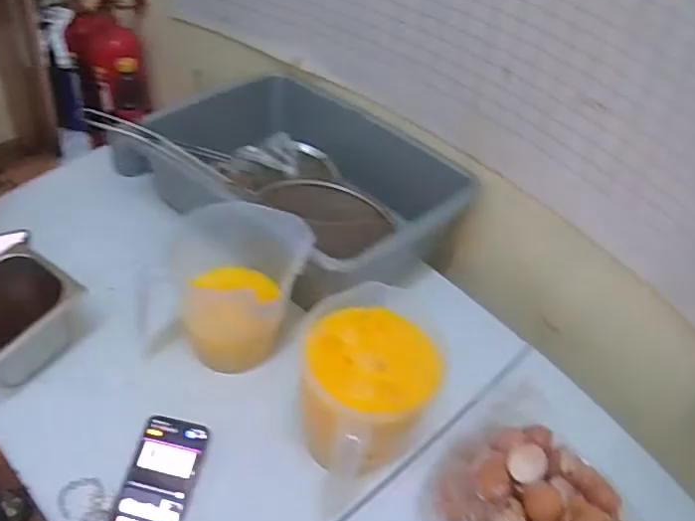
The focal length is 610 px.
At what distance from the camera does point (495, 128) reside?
874mm

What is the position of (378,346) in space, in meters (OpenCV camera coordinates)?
(0.033, 0.089, 0.639)

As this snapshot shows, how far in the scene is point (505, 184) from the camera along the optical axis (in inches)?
35.60

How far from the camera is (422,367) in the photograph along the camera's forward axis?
634 mm

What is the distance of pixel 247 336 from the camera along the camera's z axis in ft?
2.440

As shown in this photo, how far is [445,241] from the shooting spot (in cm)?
100.7

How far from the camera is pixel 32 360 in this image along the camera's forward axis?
27.98 inches

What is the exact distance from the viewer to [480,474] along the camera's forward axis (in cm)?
61.8

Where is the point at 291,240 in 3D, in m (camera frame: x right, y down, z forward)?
(-0.065, -0.023, 0.723)

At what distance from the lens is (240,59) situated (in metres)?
1.148

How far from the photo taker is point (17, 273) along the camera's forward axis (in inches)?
29.67
